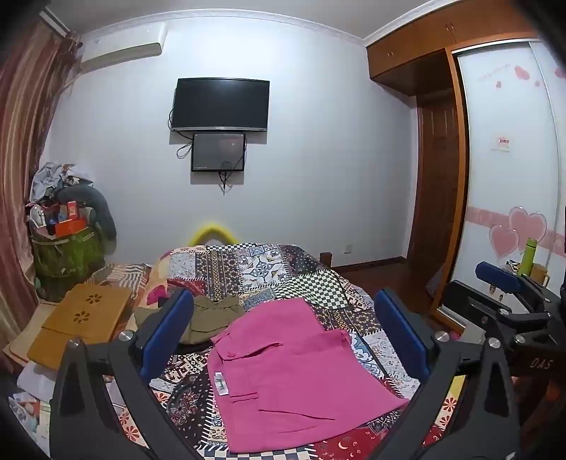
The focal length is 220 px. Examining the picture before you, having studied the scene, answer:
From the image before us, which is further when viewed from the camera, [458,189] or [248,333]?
[458,189]

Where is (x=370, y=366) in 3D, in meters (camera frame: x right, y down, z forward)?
(0.212, 0.341, 0.426)

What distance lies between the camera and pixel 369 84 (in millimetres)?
1768

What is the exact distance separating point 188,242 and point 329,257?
3.590 ft

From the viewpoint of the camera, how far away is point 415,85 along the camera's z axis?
5.240 ft

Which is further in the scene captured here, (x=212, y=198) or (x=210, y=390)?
(x=212, y=198)

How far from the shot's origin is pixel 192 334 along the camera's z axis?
52.4 cm

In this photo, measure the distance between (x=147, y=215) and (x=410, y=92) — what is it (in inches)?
115.99

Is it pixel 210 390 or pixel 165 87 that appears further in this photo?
pixel 165 87

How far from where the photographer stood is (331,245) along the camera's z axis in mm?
2061

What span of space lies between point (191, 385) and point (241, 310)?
31.5cm

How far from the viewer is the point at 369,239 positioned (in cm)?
220.1

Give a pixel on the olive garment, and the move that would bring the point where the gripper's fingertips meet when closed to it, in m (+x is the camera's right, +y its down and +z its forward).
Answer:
(212, 320), offset (-0.213, 0.240, 0.451)

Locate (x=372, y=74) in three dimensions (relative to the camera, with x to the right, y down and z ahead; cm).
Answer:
(91.3, -158.7, 169.1)

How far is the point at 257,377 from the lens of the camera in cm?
33.1

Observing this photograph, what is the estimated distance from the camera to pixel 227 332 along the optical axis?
499 mm

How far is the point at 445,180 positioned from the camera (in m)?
1.712

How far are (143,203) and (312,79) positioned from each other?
1779mm
